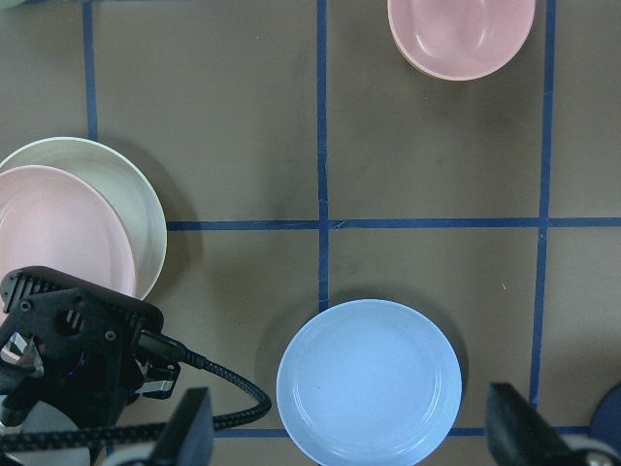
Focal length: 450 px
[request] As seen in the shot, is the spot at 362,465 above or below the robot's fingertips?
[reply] below
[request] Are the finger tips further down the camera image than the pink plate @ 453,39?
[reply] yes
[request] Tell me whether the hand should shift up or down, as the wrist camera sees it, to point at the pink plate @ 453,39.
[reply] up
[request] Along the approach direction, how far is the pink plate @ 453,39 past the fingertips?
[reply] 327 millimeters
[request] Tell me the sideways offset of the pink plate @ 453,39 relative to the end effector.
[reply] right by 133 millimeters
